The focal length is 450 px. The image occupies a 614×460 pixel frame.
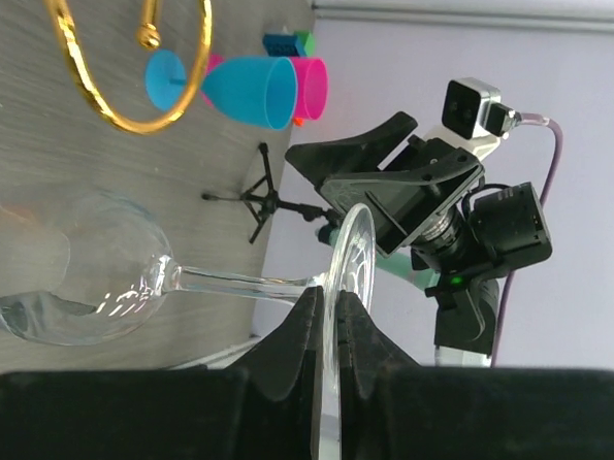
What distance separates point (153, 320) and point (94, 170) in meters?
0.242

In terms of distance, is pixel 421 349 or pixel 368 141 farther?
pixel 421 349

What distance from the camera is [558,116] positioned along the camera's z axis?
0.801 meters

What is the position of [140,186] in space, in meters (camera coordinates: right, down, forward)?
(-0.209, -0.056, 0.580)

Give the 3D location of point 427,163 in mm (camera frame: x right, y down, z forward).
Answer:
(98, -54, 358)

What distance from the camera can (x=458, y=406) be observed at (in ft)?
0.102

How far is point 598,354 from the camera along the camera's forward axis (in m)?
0.751

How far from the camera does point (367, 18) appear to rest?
936 mm

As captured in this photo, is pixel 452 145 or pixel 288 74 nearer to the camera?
pixel 452 145

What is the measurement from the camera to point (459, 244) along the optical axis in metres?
0.401

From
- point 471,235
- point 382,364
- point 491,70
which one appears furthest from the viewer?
point 491,70

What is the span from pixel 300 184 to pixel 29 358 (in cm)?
61.0

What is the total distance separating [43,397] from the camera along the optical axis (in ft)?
0.110

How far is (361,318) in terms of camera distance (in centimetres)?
10.7

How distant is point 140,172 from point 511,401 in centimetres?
59.4

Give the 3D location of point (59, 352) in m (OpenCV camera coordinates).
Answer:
(-0.276, 0.137, 0.511)

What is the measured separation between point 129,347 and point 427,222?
461 millimetres

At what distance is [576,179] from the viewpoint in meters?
0.783

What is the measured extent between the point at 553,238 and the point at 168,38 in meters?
0.711

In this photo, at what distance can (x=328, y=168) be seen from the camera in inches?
14.09

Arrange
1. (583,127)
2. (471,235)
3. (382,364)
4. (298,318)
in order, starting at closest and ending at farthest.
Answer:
(382,364), (298,318), (471,235), (583,127)

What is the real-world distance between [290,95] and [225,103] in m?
0.087

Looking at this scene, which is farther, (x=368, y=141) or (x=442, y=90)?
(x=442, y=90)
